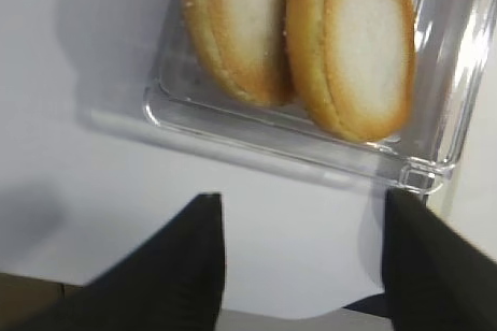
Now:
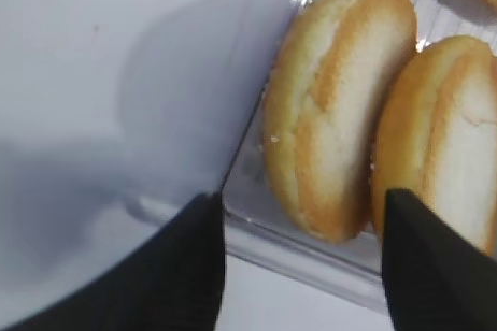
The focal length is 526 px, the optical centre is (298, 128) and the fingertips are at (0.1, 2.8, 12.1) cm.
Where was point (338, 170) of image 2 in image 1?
[255, 38]
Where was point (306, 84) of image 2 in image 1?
out of view
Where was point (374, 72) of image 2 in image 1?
out of view
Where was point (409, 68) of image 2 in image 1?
out of view
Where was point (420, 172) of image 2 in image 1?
[320, 23]
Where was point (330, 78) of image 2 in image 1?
out of view
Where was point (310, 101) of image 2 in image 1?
out of view
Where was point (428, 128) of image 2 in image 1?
out of view
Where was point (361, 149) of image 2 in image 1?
[275, 23]
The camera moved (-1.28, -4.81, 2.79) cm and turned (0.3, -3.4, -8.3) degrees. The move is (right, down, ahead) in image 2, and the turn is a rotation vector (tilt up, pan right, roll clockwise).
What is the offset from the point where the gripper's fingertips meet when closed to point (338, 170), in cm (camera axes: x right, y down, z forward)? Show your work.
In image 1: (255, 38)
Lens distortion: small
Corrected for the turn = (255, 38) rotated by (-0.3, 3.4, 8.3) degrees = (299, 38)
Shift in y = 38 - 170 = -132 px
Pixels from centre = 38 - 128 = -90 px
Depth = (focal length × move down - pixels from centre × move ahead) / shift = (526 × (-4.81) - (-90) × 2.79) / (-132) = (-2530.06 - (-251.1)) / (-132) = -2278.96 / (-132) = 17.3 cm
Right of the camera = (x - centre x) × depth / focal length = (338 - 298) × 17.3 / 526 = 1.3 cm
Down from the camera = (y - centre y) × depth / focal length = (170 - 128) × 17.3 / 526 = 1.4 cm
Offset = (right, down, depth) - fingertips = (1.3, 1.4, 17.3) - (0.1, 2.8, 12.1) = (1.2, -1.4, 5.2) cm
Is that point where the fingertips would close? no
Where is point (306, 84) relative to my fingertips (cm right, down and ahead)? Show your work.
In image 1: out of view, so can't triangulate
Depth by eye ≈ 14.7 cm
Right of the camera = (x - centre x) × depth / focal length = (306 - 298) × 14.7 / 526 = 0.2 cm
Down from the camera = (y - centre y) × depth / focal length = (84 - 128) × 14.7 / 526 = -1.2 cm
Offset = (right, down, depth) - fingertips = (0.2, -1.2, 14.7) - (0.1, 2.8, 12.1) = (0.1, -4.0, 2.6) cm
Is that point where the fingertips would close? no
